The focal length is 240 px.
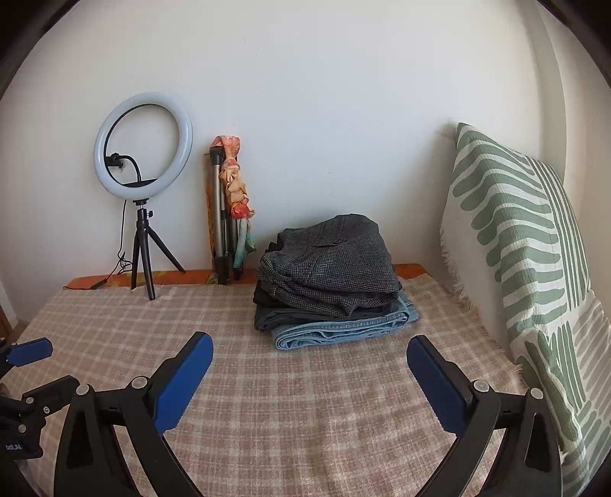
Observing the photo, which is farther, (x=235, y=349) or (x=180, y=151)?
(x=180, y=151)

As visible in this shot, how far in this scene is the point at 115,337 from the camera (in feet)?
1.05

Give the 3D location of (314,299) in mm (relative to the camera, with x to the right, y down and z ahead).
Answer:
(9, 53, 346)

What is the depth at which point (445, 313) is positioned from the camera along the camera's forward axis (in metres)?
0.42

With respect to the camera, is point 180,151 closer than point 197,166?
Yes

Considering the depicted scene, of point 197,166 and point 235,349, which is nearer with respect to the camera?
point 235,349

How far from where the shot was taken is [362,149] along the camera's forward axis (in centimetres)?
47.3

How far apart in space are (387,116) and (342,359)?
50.4 cm

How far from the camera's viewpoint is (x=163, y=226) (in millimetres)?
504

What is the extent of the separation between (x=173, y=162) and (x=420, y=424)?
2.043ft

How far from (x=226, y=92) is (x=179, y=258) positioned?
0.42 meters

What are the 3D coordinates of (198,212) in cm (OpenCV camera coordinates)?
(-25.6, -12.1, 50.2)

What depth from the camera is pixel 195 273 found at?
55.1 centimetres

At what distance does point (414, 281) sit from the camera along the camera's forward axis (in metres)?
0.52

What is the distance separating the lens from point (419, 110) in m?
0.43

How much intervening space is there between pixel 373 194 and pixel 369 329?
12.72 inches

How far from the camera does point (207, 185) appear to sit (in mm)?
470

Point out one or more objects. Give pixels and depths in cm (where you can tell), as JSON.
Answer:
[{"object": "scarf", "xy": [241, 210], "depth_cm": 44.6}, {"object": "small tripod", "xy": [143, 225], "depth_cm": 42.4}, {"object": "green-striped pillow", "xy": [527, 249]}]
